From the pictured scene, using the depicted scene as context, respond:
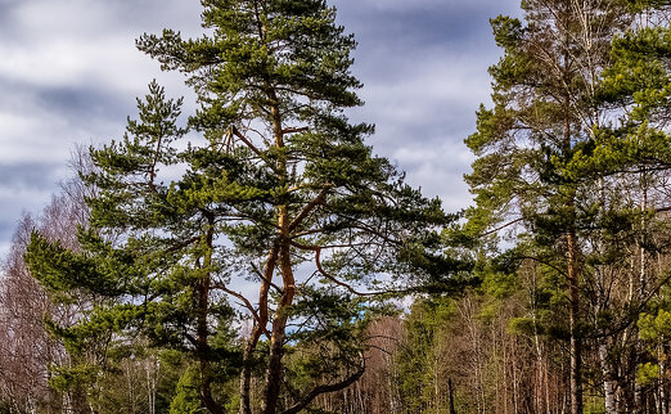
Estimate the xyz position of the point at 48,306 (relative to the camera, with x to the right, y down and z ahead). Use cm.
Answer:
(-1071, 369, 2137)

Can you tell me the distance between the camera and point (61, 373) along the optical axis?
14.7 m

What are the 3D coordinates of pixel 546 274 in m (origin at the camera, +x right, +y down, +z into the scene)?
(6.49, 2.25, 19.88)

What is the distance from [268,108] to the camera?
1398cm

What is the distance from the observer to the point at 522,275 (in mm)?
19785

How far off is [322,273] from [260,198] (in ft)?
9.07

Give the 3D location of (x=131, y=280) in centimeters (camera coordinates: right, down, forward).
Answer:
(-436, 158, 1248)

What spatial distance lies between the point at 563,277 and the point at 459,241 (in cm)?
491

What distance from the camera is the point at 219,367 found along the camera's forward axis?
13197mm

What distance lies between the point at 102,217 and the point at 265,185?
13.2ft

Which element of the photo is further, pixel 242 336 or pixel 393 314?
pixel 242 336

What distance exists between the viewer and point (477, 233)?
1450 cm

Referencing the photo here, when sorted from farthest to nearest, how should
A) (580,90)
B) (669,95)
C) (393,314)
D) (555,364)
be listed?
(555,364), (580,90), (393,314), (669,95)

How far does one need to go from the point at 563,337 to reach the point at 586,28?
714 centimetres

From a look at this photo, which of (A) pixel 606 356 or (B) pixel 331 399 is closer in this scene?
(A) pixel 606 356

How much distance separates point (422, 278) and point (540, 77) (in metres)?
7.13

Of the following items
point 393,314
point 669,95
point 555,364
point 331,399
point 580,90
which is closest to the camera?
point 669,95

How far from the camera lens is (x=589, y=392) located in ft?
57.7

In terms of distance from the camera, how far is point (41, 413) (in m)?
27.4

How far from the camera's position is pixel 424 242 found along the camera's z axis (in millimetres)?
13383

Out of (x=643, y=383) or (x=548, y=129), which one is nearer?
(x=643, y=383)

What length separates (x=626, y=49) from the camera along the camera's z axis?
1195 centimetres

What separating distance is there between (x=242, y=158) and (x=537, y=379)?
77.0 feet
